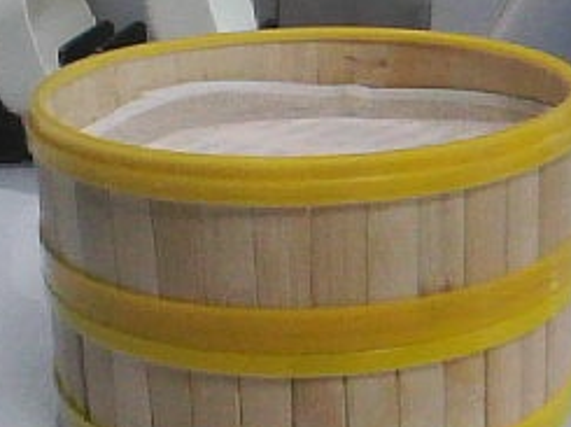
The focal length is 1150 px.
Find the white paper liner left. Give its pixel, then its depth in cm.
(236, 115), 54.1 cm
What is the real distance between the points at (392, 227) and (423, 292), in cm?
2.6
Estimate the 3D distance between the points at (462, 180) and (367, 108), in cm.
19.2
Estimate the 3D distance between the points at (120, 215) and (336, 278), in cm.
7.5
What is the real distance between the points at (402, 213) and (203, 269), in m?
0.067
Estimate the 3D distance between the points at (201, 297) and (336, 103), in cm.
20.7
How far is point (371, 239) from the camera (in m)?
0.369
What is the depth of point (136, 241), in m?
0.378
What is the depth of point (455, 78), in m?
0.538
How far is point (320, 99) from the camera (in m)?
0.558
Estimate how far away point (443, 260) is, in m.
0.381
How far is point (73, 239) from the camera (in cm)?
40.0
